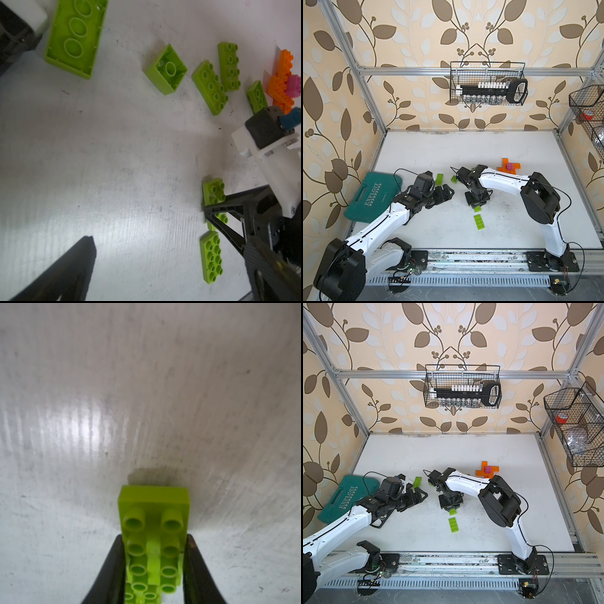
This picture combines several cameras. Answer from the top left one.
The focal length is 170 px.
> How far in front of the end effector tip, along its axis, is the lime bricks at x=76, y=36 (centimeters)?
8.9
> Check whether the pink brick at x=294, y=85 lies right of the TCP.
Yes
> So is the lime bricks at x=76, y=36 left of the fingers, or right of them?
left
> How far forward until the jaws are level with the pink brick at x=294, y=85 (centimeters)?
28.2
